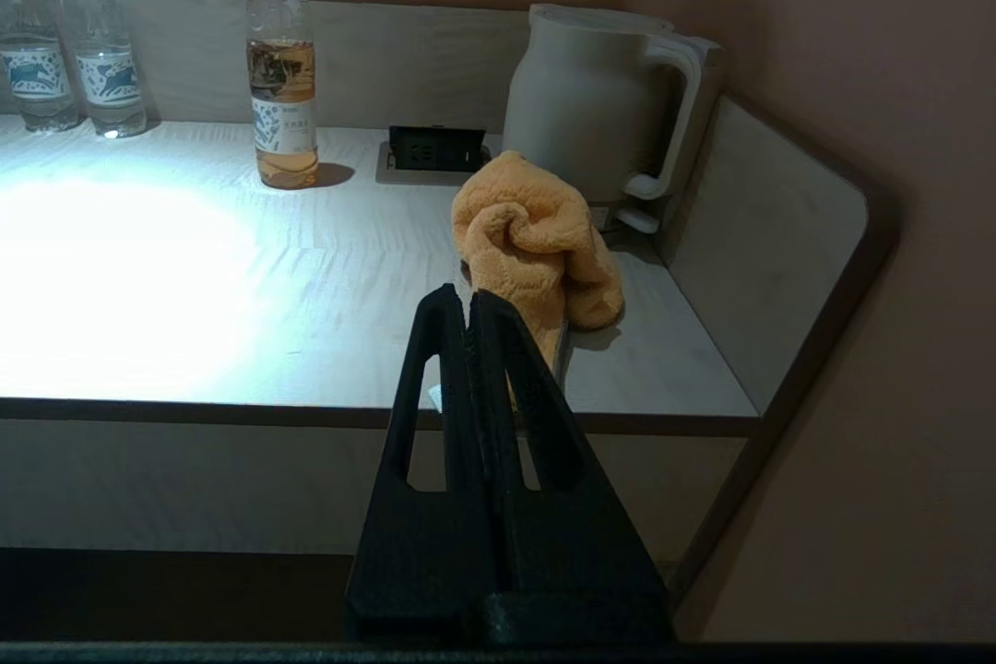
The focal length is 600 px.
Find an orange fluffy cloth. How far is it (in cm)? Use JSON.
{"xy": [529, 245], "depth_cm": 40.5}
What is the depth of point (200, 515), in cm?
44.5
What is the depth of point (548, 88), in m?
0.496
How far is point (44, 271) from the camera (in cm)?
48.7
